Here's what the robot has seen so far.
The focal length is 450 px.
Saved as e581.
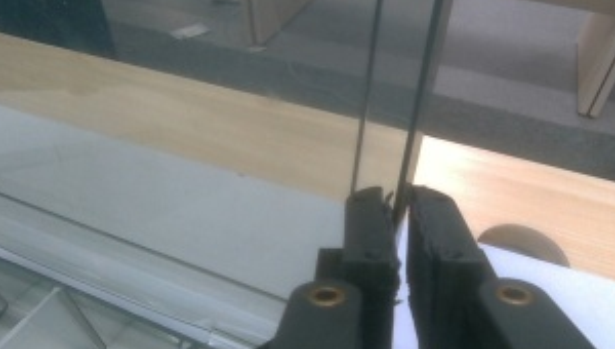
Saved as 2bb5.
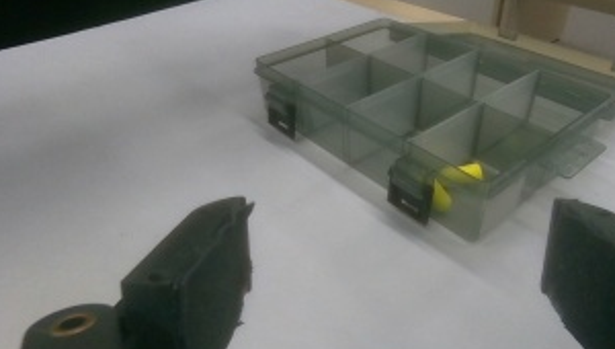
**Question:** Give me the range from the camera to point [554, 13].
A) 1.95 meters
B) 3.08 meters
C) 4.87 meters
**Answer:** A

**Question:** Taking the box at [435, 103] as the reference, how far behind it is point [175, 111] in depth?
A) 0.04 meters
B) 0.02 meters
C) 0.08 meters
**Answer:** C

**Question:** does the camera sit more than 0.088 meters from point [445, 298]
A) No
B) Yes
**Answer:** B

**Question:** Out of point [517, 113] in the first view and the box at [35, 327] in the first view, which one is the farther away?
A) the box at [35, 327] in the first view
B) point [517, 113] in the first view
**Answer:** B

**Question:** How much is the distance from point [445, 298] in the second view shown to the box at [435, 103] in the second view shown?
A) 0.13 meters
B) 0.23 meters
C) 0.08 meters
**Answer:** A

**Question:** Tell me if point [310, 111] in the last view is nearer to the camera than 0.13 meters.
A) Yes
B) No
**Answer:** B

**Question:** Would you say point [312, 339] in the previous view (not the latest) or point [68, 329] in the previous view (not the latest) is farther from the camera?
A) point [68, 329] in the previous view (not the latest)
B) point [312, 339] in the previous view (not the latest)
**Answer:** A

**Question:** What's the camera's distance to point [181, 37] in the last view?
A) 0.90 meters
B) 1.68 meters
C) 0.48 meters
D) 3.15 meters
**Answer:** C

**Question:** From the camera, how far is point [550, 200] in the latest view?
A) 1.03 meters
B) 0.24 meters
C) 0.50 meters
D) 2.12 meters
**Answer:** B

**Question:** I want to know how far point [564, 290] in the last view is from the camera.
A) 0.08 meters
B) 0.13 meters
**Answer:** A

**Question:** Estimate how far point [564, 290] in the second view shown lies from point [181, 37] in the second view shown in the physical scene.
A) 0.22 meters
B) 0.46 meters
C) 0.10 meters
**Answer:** B

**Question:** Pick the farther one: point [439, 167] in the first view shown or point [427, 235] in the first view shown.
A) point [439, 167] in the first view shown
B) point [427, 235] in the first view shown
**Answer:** A

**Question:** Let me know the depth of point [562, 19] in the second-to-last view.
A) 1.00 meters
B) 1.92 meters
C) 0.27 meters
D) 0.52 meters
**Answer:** B

